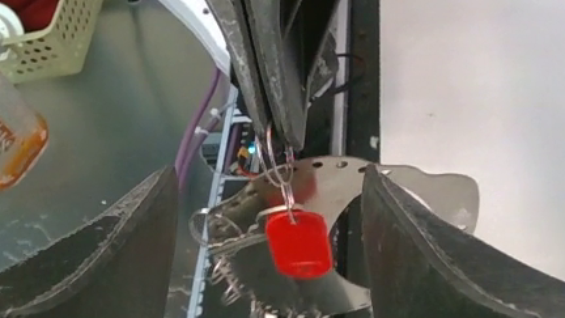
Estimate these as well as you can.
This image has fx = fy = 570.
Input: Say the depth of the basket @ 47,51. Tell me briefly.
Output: Depth: 68.3 centimeters.
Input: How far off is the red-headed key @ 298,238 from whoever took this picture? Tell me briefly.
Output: The depth is 20.1 centimeters.
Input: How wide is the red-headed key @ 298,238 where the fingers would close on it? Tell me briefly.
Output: Around 2.1 centimeters, I'd say.
